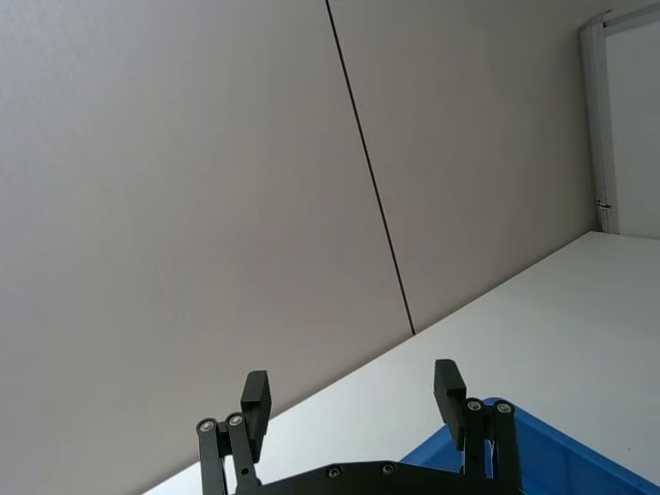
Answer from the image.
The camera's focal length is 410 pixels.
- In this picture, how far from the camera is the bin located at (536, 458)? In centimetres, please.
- Maybe 32.7 cm.
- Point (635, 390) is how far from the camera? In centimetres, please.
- Depth: 41.4 cm.
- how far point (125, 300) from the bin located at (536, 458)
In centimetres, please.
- Somewhere around 41.9 cm.
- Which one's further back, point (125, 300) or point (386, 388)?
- Point (386, 388) is deeper.
